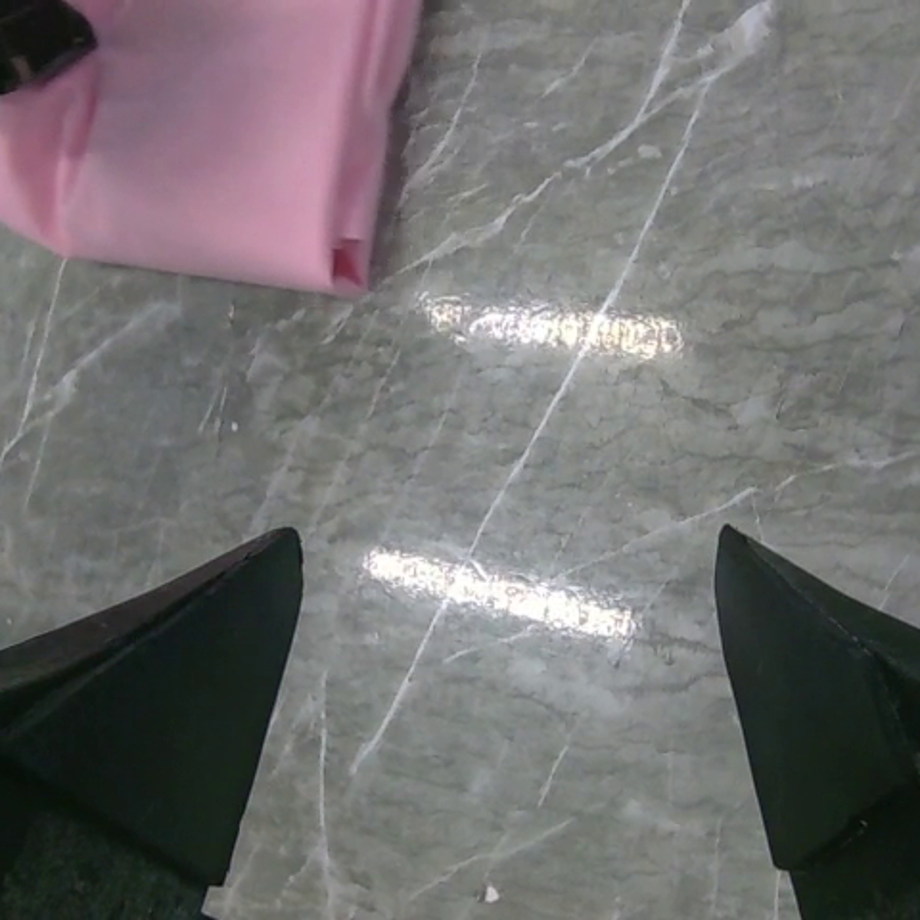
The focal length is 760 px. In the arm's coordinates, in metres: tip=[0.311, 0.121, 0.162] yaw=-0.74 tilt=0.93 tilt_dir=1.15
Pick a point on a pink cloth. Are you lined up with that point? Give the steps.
Pink cloth: at (211, 144)
Spot straight below the gripper: (676, 502)
Gap right in the picture ≈ -0.197 m
Gap up in the picture ≈ 0.155 m
Picture right, in the arm's axes = (cos(yaw), sin(yaw)) = (cos(-0.74), sin(-0.74)) = (0.738, -0.674)
Picture up, in the arm's axes = (-sin(yaw), cos(yaw)) = (0.674, 0.738)
Move = gap right × picture right + gap up × picture up = -0.197 × (0.738, -0.674) + 0.155 × (0.674, 0.738) = (-0.041, 0.247) m
Target = tip + move = (0.311, 0.121) + (-0.041, 0.247) = (0.270, 0.368) m
Length of the move = √((-0.041)² + 0.247²) = 0.250 m
Lined up (within 0.02 m)? 0.250 ≥ 0.02, so no
